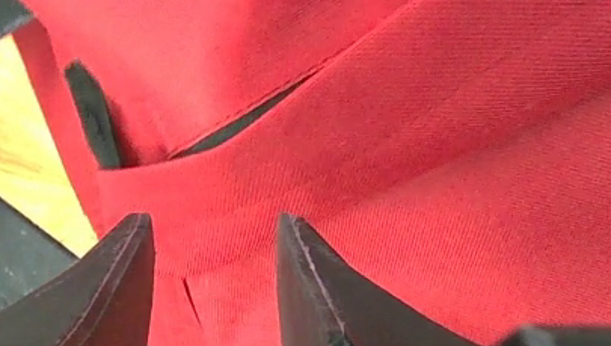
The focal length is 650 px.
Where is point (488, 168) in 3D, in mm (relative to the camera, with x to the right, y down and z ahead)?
(56, -2, 213)

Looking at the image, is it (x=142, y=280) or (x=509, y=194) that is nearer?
(x=142, y=280)

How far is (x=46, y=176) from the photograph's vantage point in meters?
0.386

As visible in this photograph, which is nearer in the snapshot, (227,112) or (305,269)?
(305,269)

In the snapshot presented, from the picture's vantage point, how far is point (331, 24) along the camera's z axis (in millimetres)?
205

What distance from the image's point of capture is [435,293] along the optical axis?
0.233 m

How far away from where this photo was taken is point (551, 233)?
21.6 centimetres

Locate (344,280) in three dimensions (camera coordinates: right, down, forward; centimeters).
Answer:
(0.6, 1.7, 10.3)

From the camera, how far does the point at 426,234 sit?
0.226 m

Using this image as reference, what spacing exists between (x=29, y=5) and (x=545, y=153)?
0.177 meters

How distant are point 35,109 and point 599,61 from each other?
0.314m

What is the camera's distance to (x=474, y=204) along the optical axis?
0.715 ft

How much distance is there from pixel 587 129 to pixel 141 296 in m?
0.141

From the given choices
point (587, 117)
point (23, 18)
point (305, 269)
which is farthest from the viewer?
point (23, 18)

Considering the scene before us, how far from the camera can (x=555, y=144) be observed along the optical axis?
0.204 metres

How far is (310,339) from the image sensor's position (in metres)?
0.093

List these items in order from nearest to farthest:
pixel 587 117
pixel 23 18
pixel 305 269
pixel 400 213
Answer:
pixel 305 269
pixel 587 117
pixel 400 213
pixel 23 18

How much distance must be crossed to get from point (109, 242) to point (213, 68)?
10.4cm

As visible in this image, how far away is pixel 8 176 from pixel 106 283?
1.135ft

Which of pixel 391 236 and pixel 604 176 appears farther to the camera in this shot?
pixel 391 236

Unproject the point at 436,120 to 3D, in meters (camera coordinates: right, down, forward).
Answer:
(0.039, -0.016, 0.203)

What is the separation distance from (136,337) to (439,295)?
14.0cm

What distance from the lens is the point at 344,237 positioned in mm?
233
